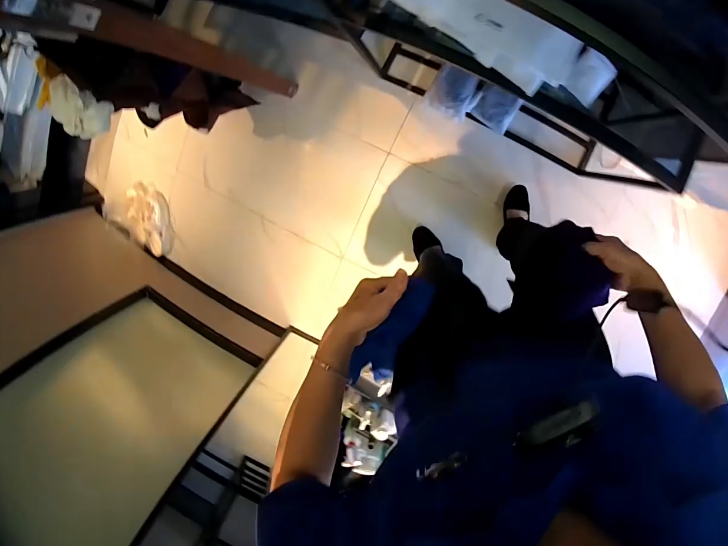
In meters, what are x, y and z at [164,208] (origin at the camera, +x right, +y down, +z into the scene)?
(-0.804, -0.220, 1.263)

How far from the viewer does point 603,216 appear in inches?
39.53

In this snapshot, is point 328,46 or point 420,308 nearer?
point 420,308

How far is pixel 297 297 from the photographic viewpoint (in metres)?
1.309

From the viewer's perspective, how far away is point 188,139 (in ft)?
3.961

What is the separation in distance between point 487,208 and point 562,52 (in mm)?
675

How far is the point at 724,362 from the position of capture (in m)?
0.984

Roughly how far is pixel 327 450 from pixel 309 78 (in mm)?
1093

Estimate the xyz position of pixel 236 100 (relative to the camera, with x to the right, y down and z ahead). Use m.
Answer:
(-0.373, -0.452, 0.879)

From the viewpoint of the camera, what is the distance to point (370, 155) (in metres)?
1.114

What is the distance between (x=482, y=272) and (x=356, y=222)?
443mm

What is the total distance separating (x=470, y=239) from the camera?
1.107 metres

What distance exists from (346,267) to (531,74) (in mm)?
890

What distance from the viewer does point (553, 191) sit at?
1.018m

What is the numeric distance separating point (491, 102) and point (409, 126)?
0.267 metres

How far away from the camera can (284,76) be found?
108.2 centimetres

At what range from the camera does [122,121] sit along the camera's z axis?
1221 millimetres

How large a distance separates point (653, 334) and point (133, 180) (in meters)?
1.775

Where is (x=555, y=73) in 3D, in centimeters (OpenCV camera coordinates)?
(29.1, -31.2, 44.6)
